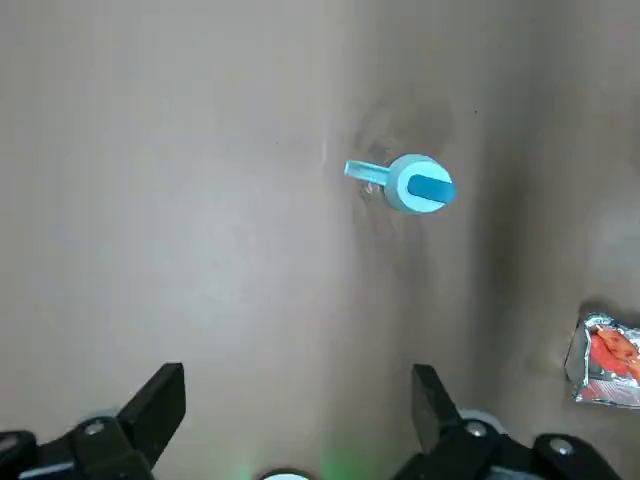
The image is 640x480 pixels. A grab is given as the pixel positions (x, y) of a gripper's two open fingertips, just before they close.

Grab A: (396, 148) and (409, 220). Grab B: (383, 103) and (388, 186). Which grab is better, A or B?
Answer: A

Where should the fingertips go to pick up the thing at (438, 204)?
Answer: [[399, 148], [406, 219]]

